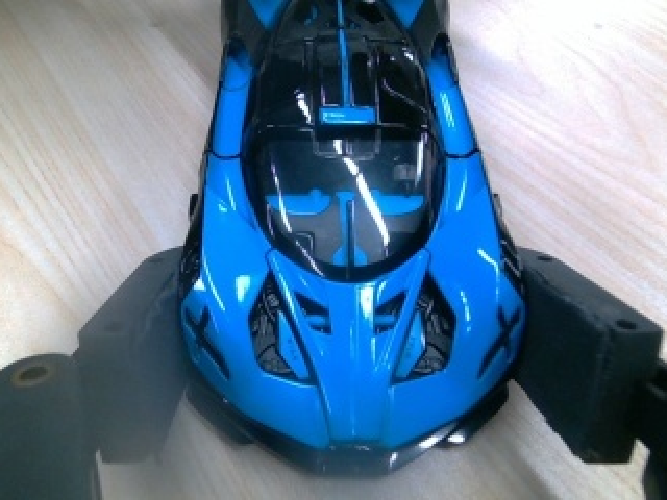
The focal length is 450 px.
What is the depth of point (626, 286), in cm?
11.0
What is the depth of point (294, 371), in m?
0.08
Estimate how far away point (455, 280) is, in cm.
8.6
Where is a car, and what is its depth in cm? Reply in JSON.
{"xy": [351, 313], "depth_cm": 8.5}
